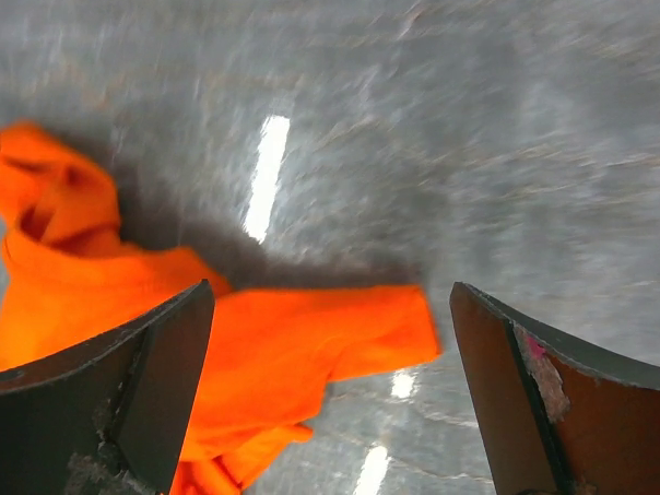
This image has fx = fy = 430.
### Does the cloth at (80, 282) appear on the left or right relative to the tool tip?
left

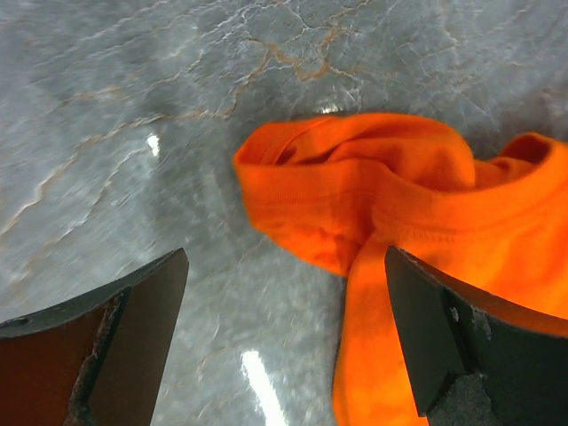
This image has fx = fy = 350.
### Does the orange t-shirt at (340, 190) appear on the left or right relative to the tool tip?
right

